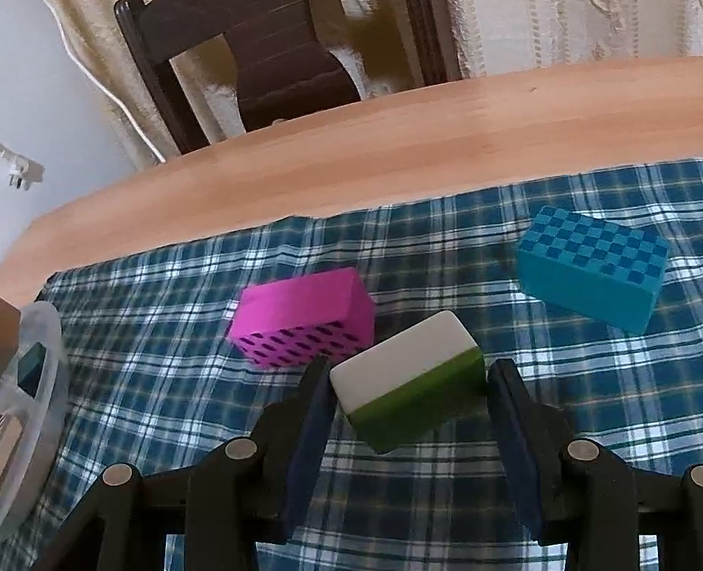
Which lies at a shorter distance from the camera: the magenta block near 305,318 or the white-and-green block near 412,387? The white-and-green block.
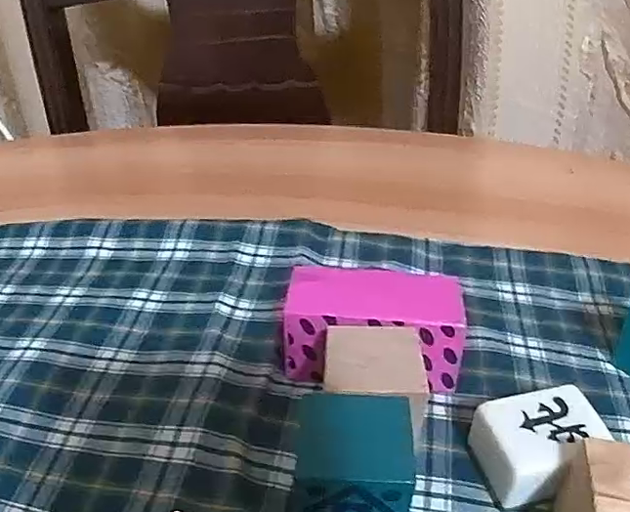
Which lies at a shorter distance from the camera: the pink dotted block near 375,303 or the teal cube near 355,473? The teal cube.
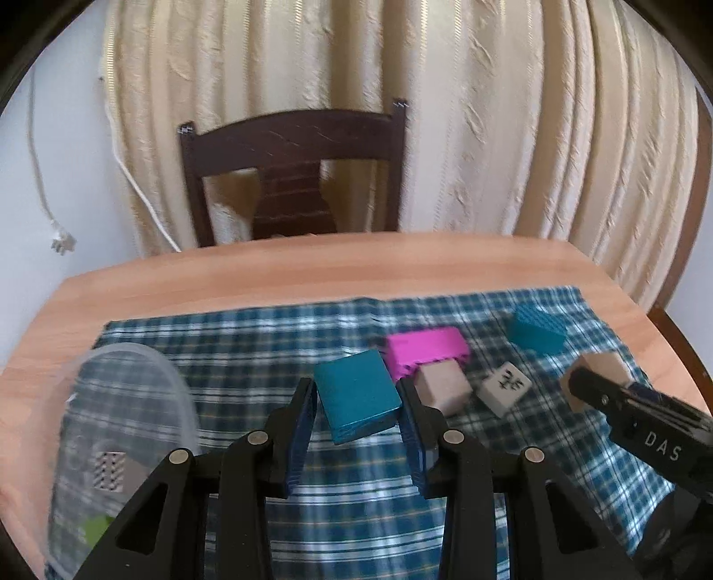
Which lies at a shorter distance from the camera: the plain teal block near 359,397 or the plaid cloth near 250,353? The plain teal block.
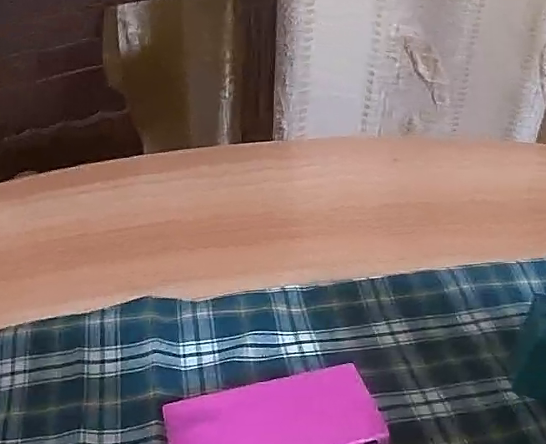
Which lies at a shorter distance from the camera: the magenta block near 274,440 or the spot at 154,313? The magenta block near 274,440.
